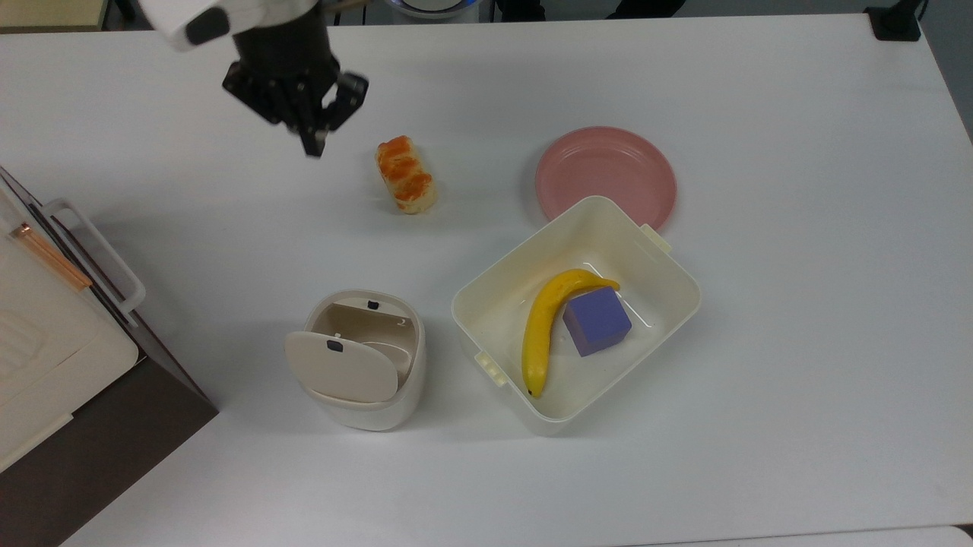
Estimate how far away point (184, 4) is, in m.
0.458
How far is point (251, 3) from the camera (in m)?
0.468
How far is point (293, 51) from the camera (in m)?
0.522
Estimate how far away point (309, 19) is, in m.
0.514
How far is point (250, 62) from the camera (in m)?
0.534
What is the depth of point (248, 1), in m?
0.466
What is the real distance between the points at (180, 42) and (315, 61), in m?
0.107
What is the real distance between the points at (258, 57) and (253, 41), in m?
0.016
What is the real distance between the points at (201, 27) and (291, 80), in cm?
11.5
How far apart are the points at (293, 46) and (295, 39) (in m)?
0.006
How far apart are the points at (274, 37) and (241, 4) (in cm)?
4.3
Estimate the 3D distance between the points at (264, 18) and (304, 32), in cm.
3.8
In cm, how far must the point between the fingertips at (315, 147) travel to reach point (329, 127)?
5.8
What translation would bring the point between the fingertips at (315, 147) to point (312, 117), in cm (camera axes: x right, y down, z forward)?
1.1, -1.6, -5.6
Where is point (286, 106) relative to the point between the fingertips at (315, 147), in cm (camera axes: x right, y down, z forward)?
-0.8, -2.2, -7.2
